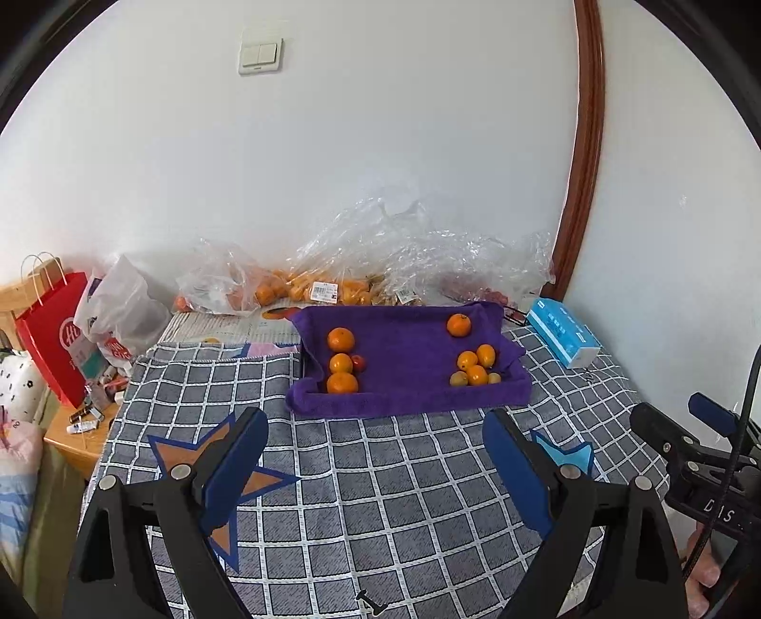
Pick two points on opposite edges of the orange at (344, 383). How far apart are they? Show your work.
Actual size ~ 3.9 cm
Opposite edges: (326, 383), (357, 383)
Size in the image = 357 - 326 = 31 px
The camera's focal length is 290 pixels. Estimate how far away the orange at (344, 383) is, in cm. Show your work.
Depth = focal length * actual size / size in the image = 290 * 3.9 / 31 = 36.5 cm
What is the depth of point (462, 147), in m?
0.530
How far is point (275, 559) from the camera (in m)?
0.198
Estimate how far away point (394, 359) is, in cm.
45.3
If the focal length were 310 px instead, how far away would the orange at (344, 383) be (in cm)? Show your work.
Depth = focal length * actual size / size in the image = 310 * 3.9 / 31 = 39.0 cm
